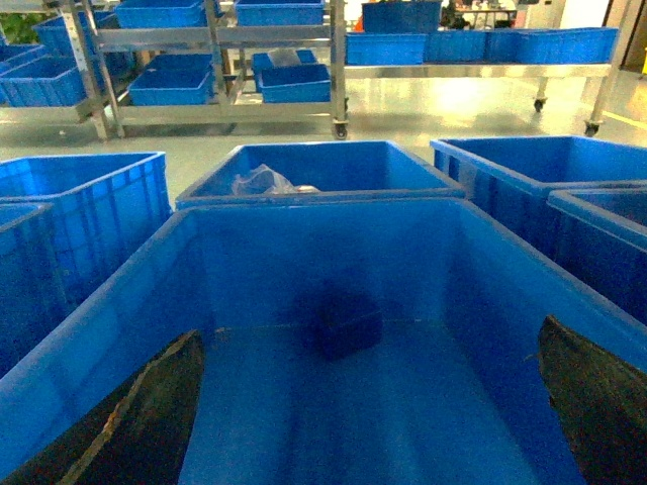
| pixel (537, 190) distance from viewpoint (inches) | 19.5 |
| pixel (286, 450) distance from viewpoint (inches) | 13.7 |
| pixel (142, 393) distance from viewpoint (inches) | 3.0 |
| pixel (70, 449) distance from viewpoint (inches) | 2.6 |
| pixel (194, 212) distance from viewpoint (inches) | 17.7 |
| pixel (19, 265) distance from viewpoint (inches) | 16.7 |
